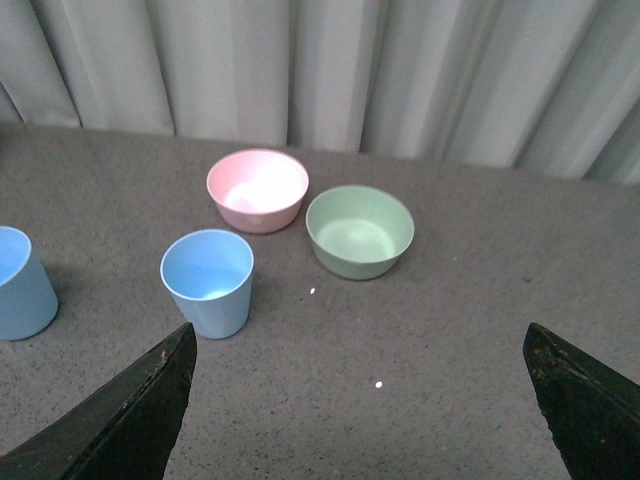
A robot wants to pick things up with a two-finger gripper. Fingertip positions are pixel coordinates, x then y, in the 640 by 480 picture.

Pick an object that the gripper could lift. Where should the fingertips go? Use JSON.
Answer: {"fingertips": [[326, 286], [331, 248]]}

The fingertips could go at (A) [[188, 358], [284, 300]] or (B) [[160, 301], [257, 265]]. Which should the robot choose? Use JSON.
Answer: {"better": "B", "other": "slips"}

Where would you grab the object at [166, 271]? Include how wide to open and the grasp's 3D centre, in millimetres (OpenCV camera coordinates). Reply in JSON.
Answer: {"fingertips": [[158, 293], [261, 272]], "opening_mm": 90, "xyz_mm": [-96, 34, 353]}

